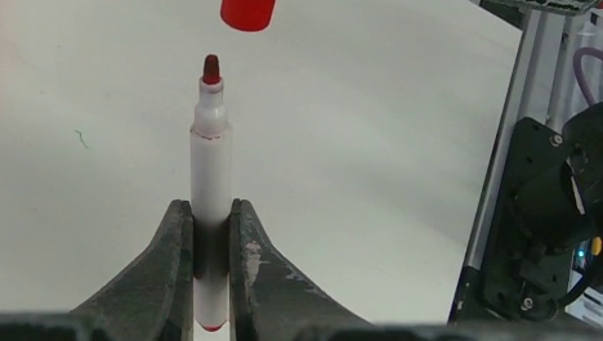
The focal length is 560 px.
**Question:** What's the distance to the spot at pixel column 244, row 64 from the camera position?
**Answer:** Approx. 47.3 cm

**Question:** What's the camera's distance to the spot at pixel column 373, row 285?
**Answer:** Approx. 43.3 cm

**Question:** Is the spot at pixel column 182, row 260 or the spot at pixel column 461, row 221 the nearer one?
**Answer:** The spot at pixel column 182, row 260

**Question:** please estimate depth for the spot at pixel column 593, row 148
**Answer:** Approx. 40.9 cm

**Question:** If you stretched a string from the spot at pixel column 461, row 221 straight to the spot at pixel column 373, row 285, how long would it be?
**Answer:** Approx. 10.5 cm

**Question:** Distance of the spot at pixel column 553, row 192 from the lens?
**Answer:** Approx. 46.2 cm

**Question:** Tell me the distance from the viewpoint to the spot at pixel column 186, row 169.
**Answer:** Approx. 41.4 cm

